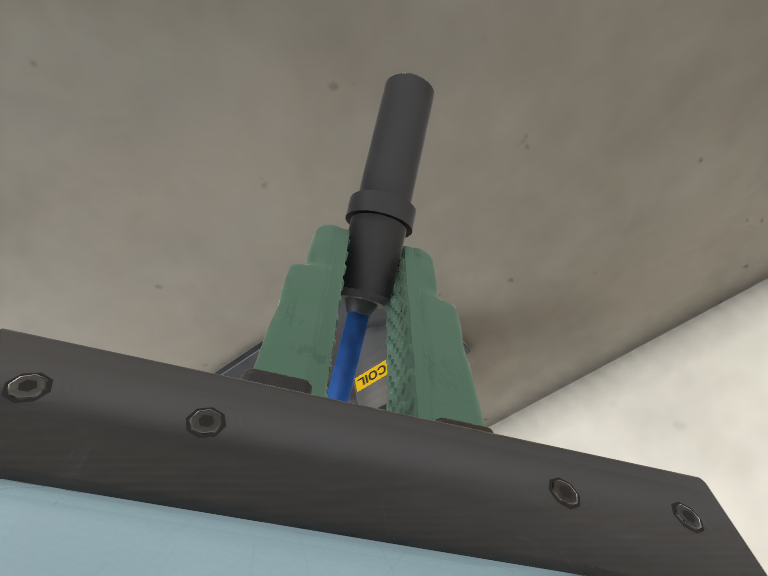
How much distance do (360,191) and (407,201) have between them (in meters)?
0.015

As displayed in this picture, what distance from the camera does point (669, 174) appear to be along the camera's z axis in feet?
1.158

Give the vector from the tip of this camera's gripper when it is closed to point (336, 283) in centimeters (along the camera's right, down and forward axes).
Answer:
(-0.7, 0.8, -3.6)

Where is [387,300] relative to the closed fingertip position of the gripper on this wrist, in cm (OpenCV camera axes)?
(0.6, 1.3, -1.0)

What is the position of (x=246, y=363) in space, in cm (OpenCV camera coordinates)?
(-11.4, 6.3, 37.5)

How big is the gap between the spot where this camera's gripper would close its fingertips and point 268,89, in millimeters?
155

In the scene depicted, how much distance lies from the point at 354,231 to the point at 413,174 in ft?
0.094

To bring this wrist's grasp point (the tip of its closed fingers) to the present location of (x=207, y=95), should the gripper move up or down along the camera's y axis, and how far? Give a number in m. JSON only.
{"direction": "up", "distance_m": 0.097}

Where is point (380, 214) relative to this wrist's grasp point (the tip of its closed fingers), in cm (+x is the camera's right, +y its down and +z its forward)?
(0.4, -1.4, -1.0)

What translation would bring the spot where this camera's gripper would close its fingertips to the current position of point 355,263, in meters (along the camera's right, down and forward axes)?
(-0.004, 0.001, -0.013)

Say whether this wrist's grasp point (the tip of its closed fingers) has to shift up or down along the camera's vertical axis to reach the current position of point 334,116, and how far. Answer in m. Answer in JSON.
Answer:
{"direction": "up", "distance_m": 0.094}

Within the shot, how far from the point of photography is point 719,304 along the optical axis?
0.478 metres

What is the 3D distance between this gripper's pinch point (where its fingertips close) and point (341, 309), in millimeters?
210

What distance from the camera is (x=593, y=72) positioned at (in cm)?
28.6

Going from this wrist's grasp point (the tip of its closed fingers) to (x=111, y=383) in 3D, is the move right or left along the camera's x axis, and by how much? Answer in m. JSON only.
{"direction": "left", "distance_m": 0.030}

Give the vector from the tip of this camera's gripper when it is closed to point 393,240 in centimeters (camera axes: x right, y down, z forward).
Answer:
(0.8, -0.6, -0.9)

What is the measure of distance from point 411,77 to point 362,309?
0.082m

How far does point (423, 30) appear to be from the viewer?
250 millimetres

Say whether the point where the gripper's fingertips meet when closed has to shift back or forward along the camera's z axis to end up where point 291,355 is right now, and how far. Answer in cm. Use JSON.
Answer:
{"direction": "back", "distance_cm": 6.4}

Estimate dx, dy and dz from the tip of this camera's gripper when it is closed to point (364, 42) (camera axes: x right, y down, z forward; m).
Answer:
(-0.006, -0.126, 0.095)
